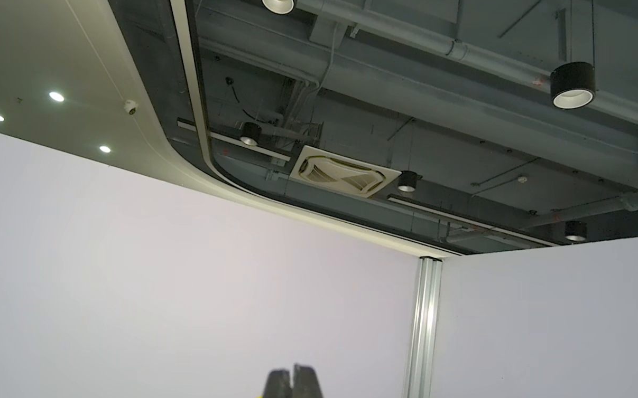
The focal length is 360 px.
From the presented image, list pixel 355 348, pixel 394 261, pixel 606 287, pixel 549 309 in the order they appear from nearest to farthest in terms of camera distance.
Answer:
pixel 606 287 < pixel 549 309 < pixel 355 348 < pixel 394 261

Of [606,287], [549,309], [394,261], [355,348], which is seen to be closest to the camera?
[606,287]

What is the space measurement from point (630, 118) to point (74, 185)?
2757 millimetres

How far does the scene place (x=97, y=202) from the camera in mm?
565

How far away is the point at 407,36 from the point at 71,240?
1.859 metres

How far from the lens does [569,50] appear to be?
7.709 ft

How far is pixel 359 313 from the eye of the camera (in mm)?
644

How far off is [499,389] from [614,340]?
0.164 meters

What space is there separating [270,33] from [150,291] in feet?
7.435

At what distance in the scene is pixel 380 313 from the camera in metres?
0.654

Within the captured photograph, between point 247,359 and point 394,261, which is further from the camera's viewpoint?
point 394,261

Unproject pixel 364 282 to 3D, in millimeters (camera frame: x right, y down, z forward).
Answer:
(79, 139, 657)

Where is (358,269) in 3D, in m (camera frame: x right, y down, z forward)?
(0.068, 0.119, 0.659)

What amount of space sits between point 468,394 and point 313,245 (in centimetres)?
30.8

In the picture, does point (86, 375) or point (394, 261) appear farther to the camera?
point (394, 261)

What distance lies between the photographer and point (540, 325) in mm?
458

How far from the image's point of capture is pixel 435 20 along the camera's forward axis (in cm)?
196.9

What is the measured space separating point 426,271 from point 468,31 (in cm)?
175.3

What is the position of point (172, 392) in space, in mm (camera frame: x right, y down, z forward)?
(-231, 281, 545)

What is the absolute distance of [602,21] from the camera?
243.5 cm

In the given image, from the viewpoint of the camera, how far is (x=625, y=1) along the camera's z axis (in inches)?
90.56

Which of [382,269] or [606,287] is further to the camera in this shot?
[382,269]

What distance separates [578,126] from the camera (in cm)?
286.1
